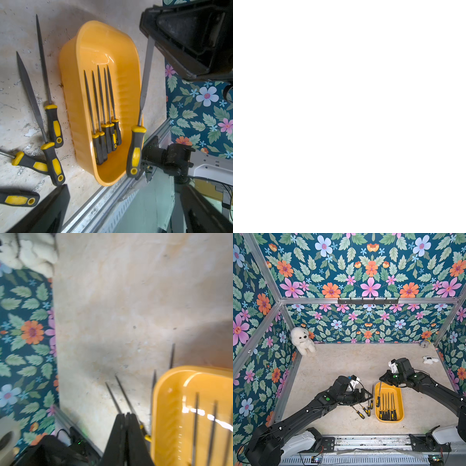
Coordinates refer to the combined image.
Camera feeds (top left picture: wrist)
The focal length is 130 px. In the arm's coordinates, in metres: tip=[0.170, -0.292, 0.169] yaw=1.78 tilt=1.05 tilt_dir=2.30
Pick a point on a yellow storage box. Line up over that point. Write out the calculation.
Yellow storage box: pixel (99, 47)
Spot straight below the gripper: (32, 154)
Gap right in the image ≈ 0.114 m
Gap up in the image ≈ 0.179 m
Image right, in the arm's axes = (cos(yaw), sin(yaw)) = (cos(1.78), sin(1.78)) = (-0.208, 0.978)
Image up, in the arm's axes = (-sin(yaw), cos(yaw)) = (-0.978, -0.208)
Move = gap right · image right + gap up · image up = 0.114 · (-0.208, 0.978) + 0.179 · (-0.978, -0.208) = (-0.199, 0.074) m
Goal = tip + move = (0.170, -0.292) + (-0.199, 0.074) = (-0.029, -0.218) m
Length of the move = √((-0.199)² + 0.074²) = 0.212 m
Lined up before the move (within 0.02 m)? 0.212 ≥ 0.02, so no
